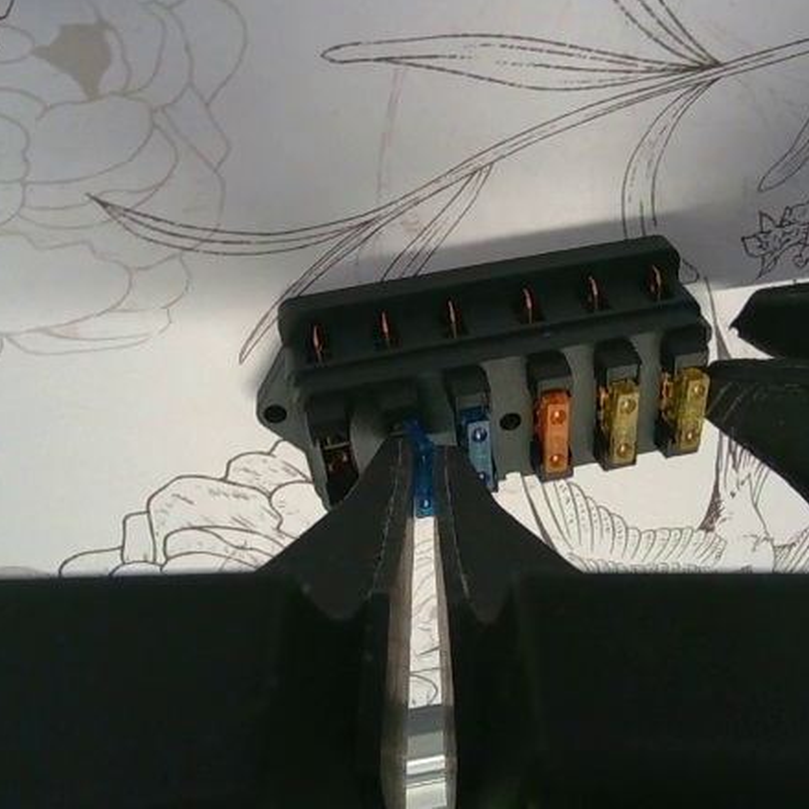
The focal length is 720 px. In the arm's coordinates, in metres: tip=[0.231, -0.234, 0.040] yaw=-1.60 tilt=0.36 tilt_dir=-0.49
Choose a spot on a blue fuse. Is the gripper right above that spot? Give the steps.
Blue fuse: pixel (471, 427)
Spot straight below the gripper: (397, 428)
Gap right in the image ≈ 0.015 m
Gap up in the image ≈ 0.001 m
Image right, in the arm's axes = (cos(yaw), sin(yaw)) = (cos(-1.60), sin(-1.60)) = (-0.029, -1.000)
Image up, in the arm's axes = (-sin(yaw), cos(yaw)) = (1.000, -0.029)
Move = gap right × image right + gap up × image up = 0.015 × (-0.029, -1.000) + 0.001 × (1.000, -0.029) = (0.001, -0.015) m
Goal = tip + move = (0.231, -0.234) + (0.001, -0.015) = (0.232, -0.249) m
Distance to move = √(0.001² + (-0.015)²) = 0.015 m
Lined up (within 0.02 m)? 0.015 < 0.02, so yes
